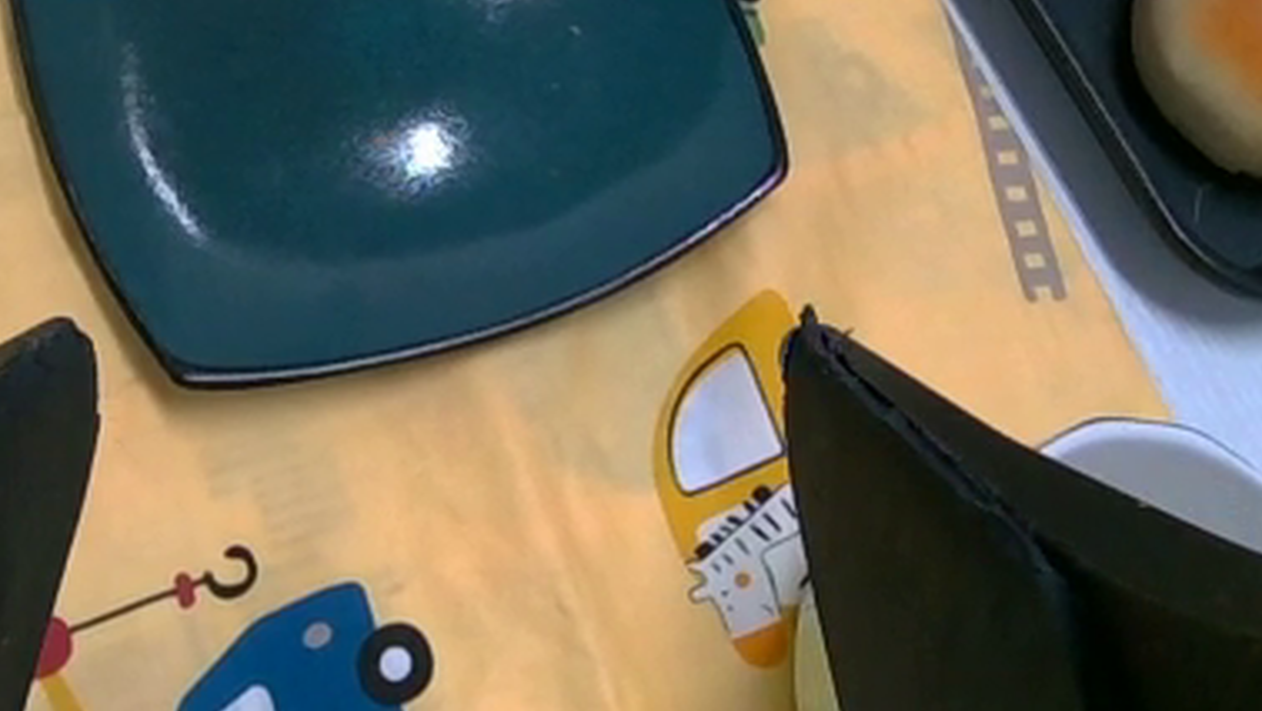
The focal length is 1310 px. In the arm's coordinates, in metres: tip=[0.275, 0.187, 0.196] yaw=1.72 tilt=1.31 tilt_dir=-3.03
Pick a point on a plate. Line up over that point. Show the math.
Plate: at (385, 48)
Where the gripper would land: (360, 582)
Error right in the picture ≈ -0.001 m
Error up in the picture ≈ 0.134 m
Picture right, in the arm's axes = (cos(yaw), sin(yaw)) = (cos(1.72), sin(1.72)) = (-0.149, 0.989)
Picture up, in the arm's axes = (-sin(yaw), cos(yaw)) = (-0.989, -0.149)
Move = error right × picture right + error up × picture up = -0.001 × (-0.149, 0.989) + 0.134 × (-0.989, -0.149) = (-0.132, -0.021) m
Goal = tip + move = (0.275, 0.187) + (-0.132, -0.021) = (0.143, 0.166) m
Length of the move = √((-0.132)² + (-0.021)²) = 0.134 m
Lined up to begin with (within 0.02 m)? 0.134 ≥ 0.02, so no
